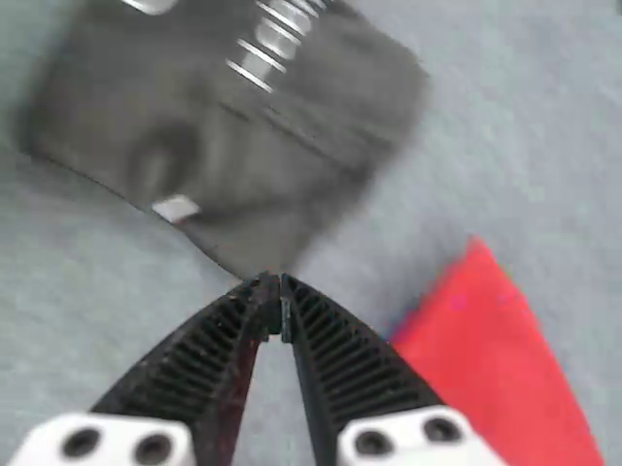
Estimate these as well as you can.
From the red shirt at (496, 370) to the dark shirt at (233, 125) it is 21.8 cm.
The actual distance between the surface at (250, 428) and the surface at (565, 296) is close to 24.7 cm.
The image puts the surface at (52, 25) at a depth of 21.9 cm.
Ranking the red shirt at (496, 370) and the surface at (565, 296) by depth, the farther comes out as the surface at (565, 296).
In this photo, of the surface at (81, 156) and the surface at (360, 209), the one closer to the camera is the surface at (81, 156).
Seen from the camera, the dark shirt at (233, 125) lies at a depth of 25.0 cm.
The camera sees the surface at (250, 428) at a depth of 27.7 cm.
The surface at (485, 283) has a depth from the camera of 27.5 cm.
